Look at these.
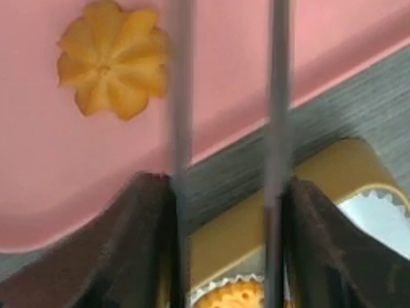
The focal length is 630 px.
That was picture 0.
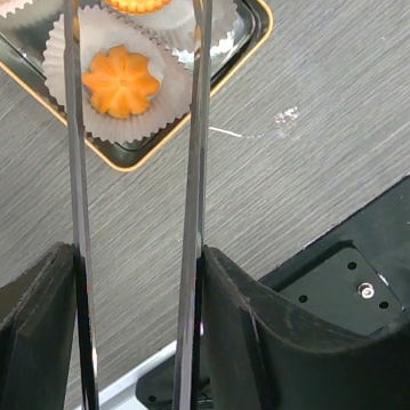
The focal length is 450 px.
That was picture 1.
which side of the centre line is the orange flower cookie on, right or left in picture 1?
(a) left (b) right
a
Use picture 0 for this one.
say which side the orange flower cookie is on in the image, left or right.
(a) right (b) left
b
